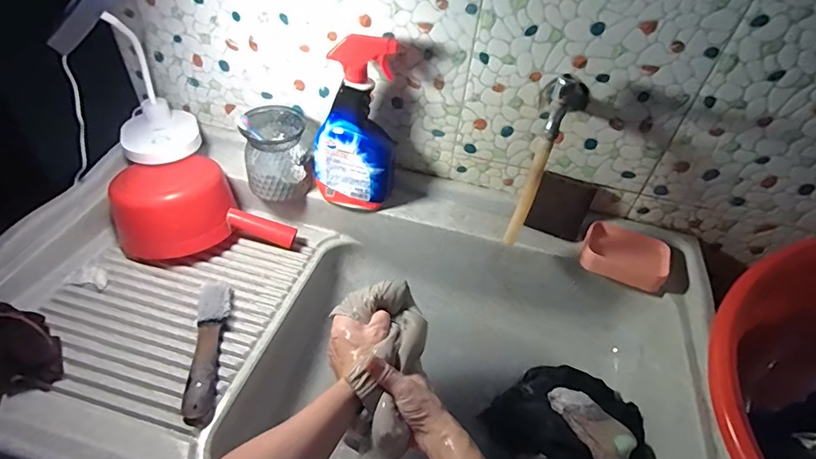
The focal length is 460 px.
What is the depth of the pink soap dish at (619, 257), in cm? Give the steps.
Opposite edges: (583, 240), (670, 271)
Physical span across the line of sight: about 14.4 cm
Span in the image = sqrt((670 - 583)^2 + (271 - 240)^2) = 92 px
Depth = focal length * physical span / span in the image = 460 * 14.4 / 92 = 72.0 cm
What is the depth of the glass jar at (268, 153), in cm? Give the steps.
Opposite edges: (273, 105), (273, 202)
Physical span across the line of sight: about 16.0 cm
Span in the image = 202 - 105 = 97 px
Depth = focal length * physical span / span in the image = 460 * 16.0 / 97 = 75.9 cm
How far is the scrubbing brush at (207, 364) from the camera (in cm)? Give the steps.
Opposite edges: (218, 282), (195, 427)
Physical span across the line of sight: about 19.4 cm
Span in the image = sqrt((218 - 195)^2 + (427 - 282)^2) = 147 px
Depth = focal length * physical span / span in the image = 460 * 19.4 / 147 = 60.7 cm
